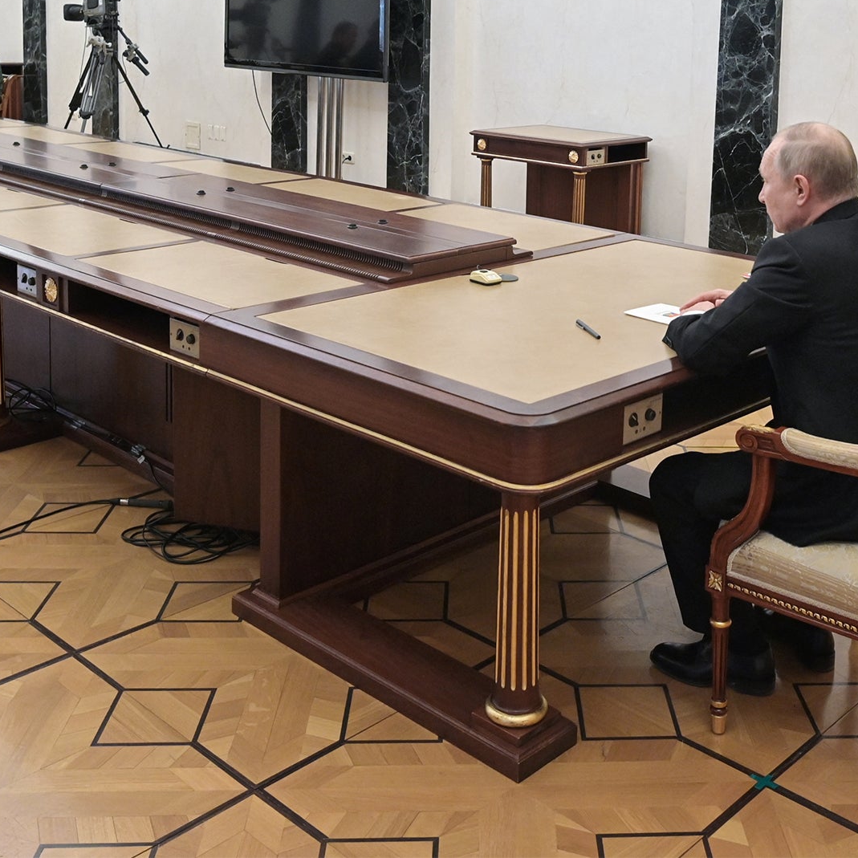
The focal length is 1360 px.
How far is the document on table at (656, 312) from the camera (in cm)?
280.1
